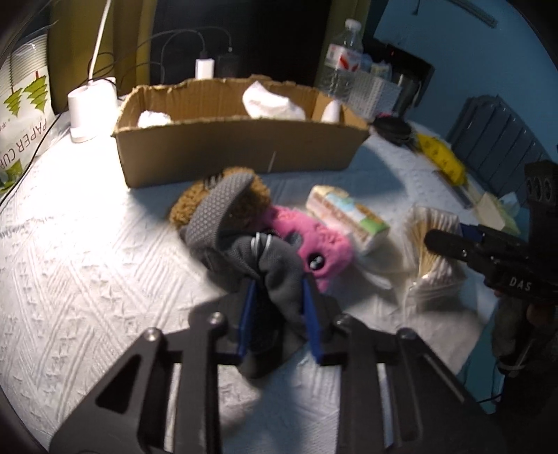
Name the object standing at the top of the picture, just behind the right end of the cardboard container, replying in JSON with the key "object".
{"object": "plastic bottle"}
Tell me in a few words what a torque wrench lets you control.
how tightly a bolt is turned
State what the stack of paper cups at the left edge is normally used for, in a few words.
holding drinks
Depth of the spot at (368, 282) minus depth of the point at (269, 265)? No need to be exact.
Roughly 5 centimeters.
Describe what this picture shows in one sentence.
A robot gripper holds a grey soft item beside a pink plush toy on a table with a white textured cover, with an open cardboard box behind and another robot arm on the right.
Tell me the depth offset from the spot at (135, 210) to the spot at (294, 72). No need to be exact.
By about 63 centimeters.
